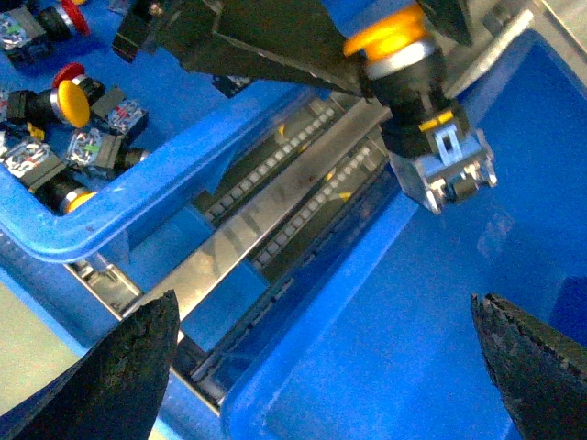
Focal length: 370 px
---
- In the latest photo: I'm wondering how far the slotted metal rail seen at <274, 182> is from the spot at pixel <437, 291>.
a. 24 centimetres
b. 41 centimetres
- a
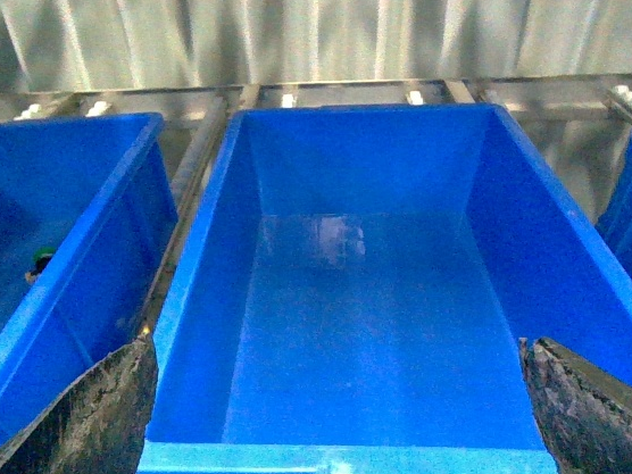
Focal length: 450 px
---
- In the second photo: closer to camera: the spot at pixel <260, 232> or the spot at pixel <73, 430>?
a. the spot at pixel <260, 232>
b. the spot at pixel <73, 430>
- b
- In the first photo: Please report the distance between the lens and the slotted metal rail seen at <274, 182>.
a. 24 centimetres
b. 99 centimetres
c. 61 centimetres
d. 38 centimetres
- d
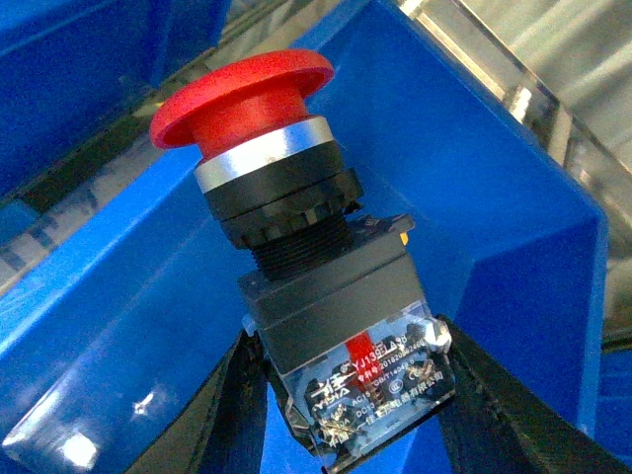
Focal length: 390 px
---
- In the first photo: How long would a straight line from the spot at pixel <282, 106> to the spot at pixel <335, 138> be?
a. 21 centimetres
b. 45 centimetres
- a
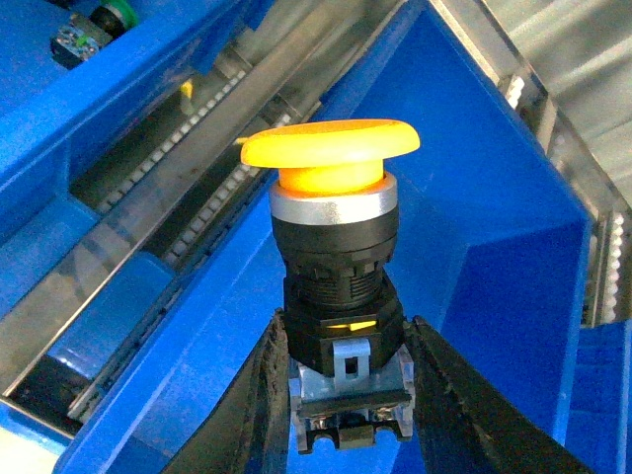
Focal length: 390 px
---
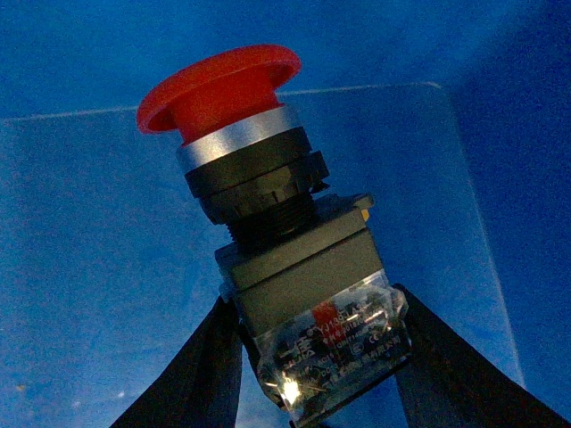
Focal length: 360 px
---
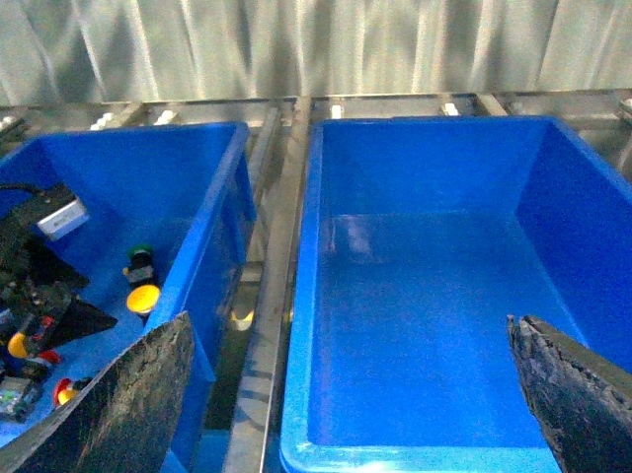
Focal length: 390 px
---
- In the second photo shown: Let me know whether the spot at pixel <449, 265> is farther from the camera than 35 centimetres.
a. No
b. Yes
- b
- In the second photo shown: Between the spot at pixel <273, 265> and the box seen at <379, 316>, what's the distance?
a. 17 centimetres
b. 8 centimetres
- a
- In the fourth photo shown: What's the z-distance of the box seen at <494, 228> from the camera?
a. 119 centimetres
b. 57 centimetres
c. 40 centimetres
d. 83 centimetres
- b
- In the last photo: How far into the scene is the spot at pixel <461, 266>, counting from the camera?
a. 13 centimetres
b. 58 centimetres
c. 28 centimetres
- b
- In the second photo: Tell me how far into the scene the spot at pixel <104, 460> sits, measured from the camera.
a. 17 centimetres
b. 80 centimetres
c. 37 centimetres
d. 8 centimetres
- d
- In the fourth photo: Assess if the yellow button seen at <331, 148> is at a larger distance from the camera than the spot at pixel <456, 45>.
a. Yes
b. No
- b
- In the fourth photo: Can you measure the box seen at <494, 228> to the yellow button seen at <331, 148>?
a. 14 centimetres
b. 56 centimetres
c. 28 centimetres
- b
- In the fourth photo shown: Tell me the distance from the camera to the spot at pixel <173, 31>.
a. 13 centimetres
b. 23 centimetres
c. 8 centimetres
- b
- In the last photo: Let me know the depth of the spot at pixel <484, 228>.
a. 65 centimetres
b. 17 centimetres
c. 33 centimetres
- a
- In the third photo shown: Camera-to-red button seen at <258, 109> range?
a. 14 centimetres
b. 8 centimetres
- b
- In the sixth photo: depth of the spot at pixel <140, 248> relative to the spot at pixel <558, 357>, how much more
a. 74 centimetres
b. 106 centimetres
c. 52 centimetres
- c
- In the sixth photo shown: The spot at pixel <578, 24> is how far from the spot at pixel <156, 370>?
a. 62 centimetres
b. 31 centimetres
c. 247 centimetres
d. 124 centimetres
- d
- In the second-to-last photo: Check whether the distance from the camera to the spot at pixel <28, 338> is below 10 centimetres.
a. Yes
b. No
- b
